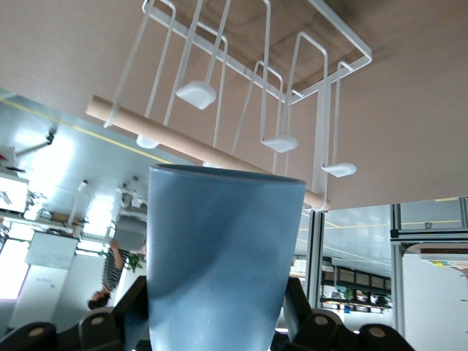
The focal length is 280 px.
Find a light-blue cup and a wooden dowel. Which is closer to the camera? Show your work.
Light-blue cup: pixel (223, 256), depth ≈ 10.4 cm
Wooden dowel: pixel (118, 118), depth ≈ 19.3 cm
Compare the depths: 10.4 < 19.3
Closer: light-blue cup
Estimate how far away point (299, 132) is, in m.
0.51
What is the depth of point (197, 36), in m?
0.33
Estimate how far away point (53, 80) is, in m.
0.47
